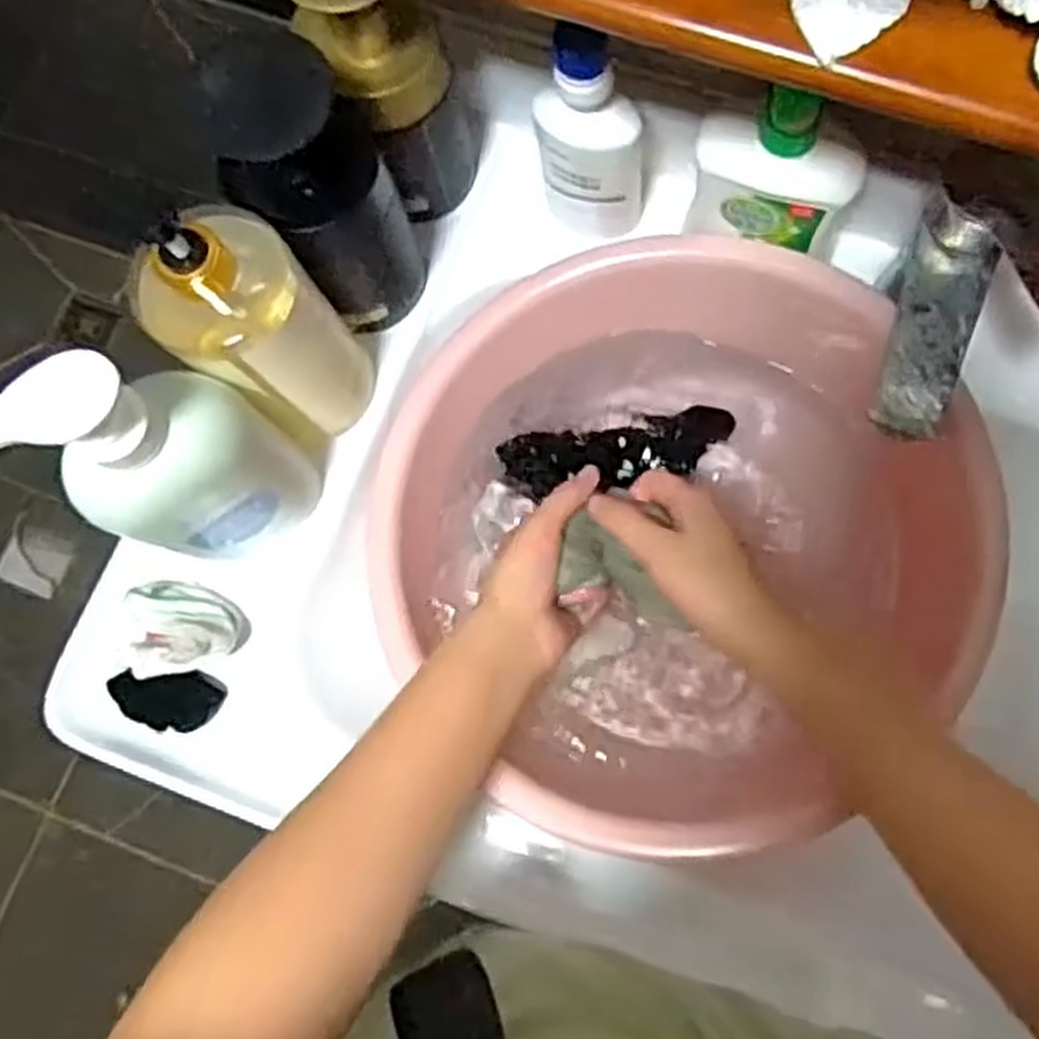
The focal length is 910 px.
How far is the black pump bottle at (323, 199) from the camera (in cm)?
50.5
